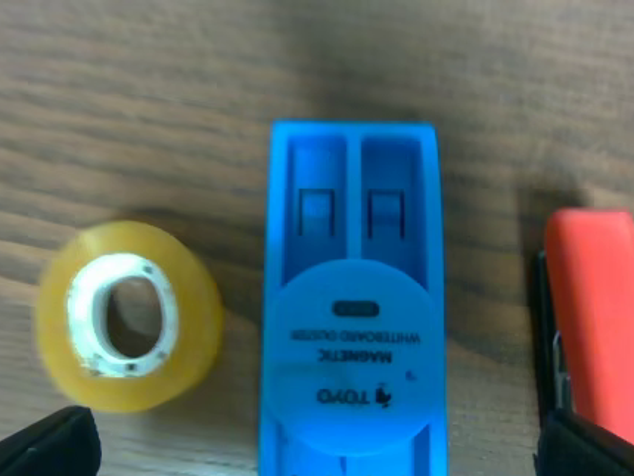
Moving leftward in the image from the yellow tape roll near column 129, row 313, is the gripper heading toward or away from the blue whiteboard duster near column 353, row 339?
1) toward
2) away from
2) away from
If the blue whiteboard duster near column 353, row 339 were pushed directly away from the yellow tape roll near column 129, row 313, would it move to the right or left in the image?
1) left
2) right
2) right
If grasping right here misses the orange marker near column 608, row 339, should the retry be further to the right or left in the camera view?
1) right
2) left
1) right
If I tell the robot to shift its gripper rightward in the camera frame, will that help it reach the orange marker near column 608, row 339?
1) no
2) yes
2) yes
